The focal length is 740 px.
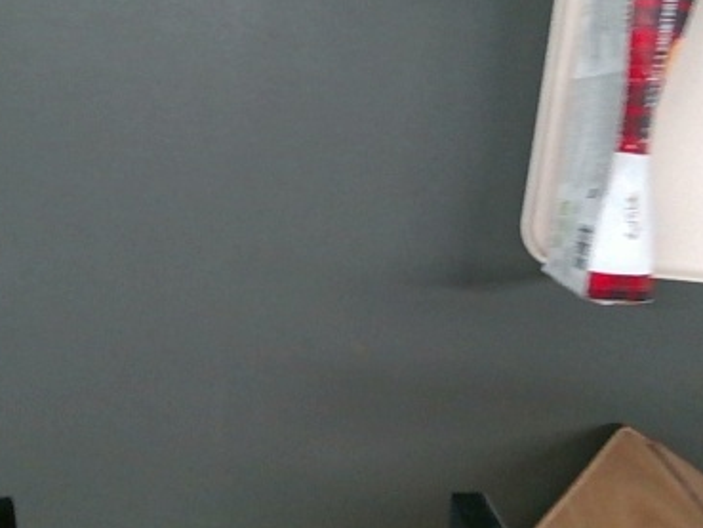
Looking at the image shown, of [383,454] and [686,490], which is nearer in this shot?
[686,490]

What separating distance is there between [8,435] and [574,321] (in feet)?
1.561

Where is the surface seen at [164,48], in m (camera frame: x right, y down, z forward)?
(-0.138, -0.159, 0.535)

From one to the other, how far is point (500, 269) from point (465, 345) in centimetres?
6.6

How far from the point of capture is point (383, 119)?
548 mm

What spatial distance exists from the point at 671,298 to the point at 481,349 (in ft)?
0.477

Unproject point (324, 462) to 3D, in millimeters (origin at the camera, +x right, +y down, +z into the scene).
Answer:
(-23, 164, 611)

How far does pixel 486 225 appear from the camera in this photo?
566 millimetres

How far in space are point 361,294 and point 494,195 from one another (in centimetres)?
12.5

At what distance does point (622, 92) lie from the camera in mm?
446

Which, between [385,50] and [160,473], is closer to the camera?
[385,50]

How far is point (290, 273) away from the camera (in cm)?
57.4

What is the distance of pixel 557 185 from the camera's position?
553 mm

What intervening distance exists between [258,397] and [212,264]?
4.58 inches

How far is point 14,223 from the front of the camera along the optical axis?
22.27 inches

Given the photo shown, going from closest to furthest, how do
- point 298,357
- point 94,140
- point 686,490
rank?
point 686,490
point 94,140
point 298,357

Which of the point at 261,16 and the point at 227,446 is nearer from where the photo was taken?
the point at 261,16

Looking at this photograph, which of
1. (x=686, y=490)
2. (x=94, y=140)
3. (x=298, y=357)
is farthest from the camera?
(x=298, y=357)

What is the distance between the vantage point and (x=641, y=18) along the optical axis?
0.432 metres

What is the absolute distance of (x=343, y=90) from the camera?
0.543m

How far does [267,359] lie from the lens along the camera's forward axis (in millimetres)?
591

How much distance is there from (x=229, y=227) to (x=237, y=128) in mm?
76

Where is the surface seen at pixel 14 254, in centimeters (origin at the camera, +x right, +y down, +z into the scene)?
(-27.2, -0.8, 57.1)
